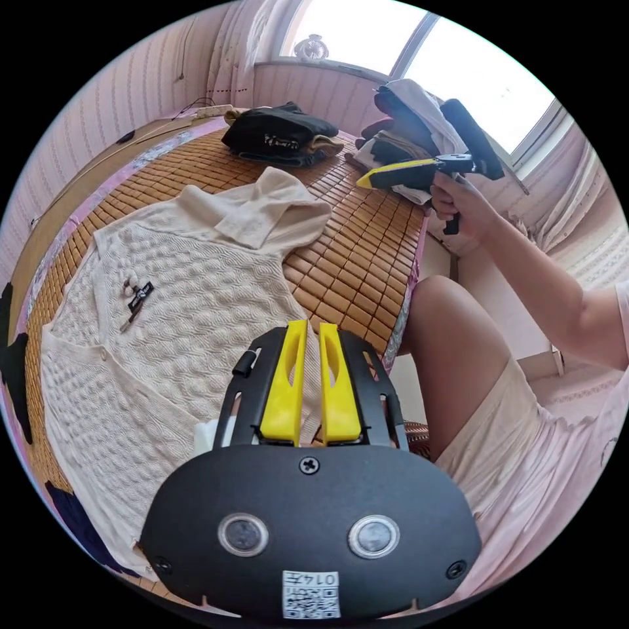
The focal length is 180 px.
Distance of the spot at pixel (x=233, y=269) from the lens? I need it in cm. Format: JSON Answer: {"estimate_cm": 22.7}
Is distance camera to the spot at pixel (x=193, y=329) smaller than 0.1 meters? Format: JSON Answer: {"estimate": false}
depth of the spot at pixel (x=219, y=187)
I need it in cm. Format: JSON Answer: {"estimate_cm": 29.3}
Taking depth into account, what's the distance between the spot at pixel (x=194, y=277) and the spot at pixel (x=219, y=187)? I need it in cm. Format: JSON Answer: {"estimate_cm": 23.7}
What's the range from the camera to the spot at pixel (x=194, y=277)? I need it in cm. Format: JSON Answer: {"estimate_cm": 21.4}
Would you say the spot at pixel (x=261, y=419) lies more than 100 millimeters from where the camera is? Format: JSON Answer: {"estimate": false}
